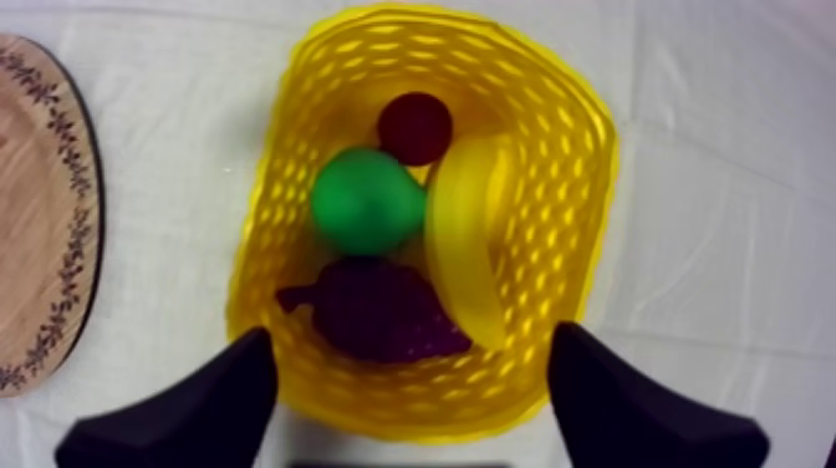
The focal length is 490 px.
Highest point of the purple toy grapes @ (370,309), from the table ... 43mm
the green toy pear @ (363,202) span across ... 60mm
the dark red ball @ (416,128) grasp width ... 44mm
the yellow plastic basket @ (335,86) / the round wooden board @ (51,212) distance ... 231mm
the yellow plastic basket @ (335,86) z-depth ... 267mm
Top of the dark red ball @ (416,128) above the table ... 42mm
